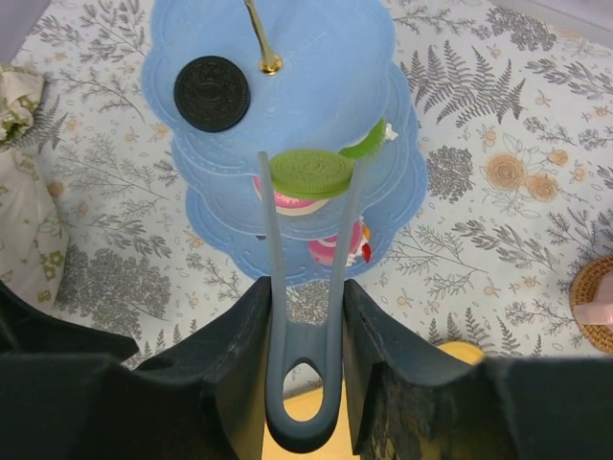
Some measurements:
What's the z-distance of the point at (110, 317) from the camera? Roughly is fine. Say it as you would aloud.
Forty-five centimetres.
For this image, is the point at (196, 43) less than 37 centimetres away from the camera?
Yep.
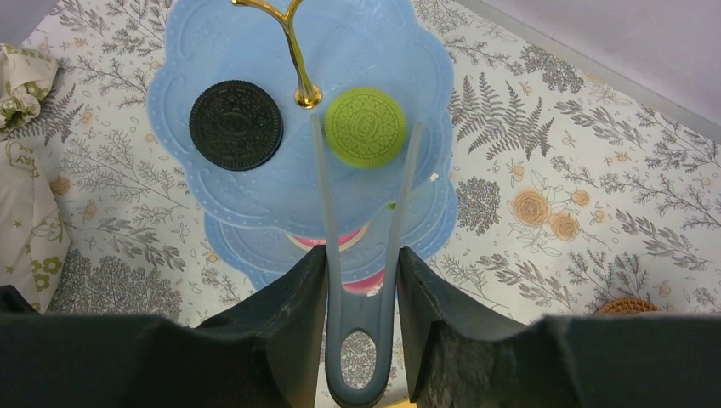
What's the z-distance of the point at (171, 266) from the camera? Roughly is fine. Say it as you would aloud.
Thirty-eight centimetres.
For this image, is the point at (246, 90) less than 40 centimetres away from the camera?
Yep.
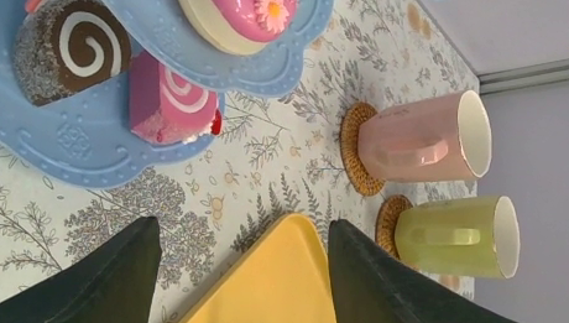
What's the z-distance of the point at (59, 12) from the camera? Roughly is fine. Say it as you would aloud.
Twenty-six centimetres.
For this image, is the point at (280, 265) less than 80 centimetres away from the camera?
Yep.
